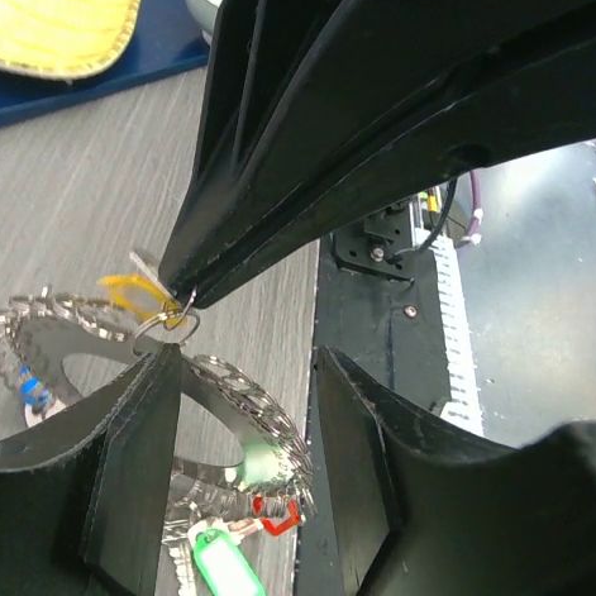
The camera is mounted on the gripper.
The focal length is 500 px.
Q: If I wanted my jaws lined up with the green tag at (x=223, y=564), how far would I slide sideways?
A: 1.5 cm left.
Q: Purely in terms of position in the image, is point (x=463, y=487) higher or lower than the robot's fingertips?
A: Lower.
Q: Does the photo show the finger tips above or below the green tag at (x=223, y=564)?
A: Above.
